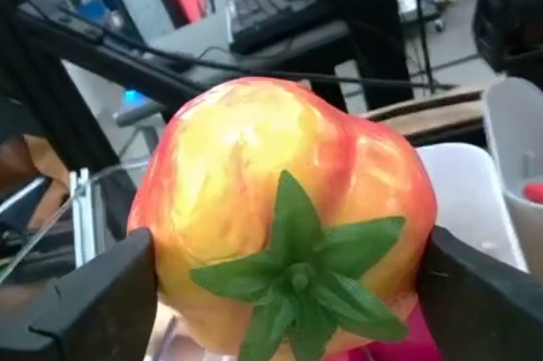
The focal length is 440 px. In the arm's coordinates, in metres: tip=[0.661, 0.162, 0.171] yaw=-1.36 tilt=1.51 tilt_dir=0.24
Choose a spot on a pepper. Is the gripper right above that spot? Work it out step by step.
Pepper: pixel (289, 221)
Where the gripper would land: (290, 249)
Offset right in the picture ≈ 0.004 m
Offset up in the picture ≈ -0.017 m, ignoring height (the point only appears above the landing spot because of the viewpoint)
Picture right, in the arm's axes = (cos(yaw), sin(yaw)) = (cos(-1.36), sin(-1.36)) = (0.209, -0.978)
Picture up, in the arm's axes = (-sin(yaw), cos(yaw)) = (0.978, 0.209)
Move = offset right × picture right + offset up × picture up = 0.004 × (0.209, -0.978) + (-0.017) × (0.978, 0.209) = (-0.016, -0.007) m
New position = tip + move = (0.661, 0.162) + (-0.016, -0.007) = (0.645, 0.155) m
Distance to move = √((-0.016)² + (-0.007)²) = 0.017 m
Lined up (within 0.02 m)? 0.017 < 0.02, so yes
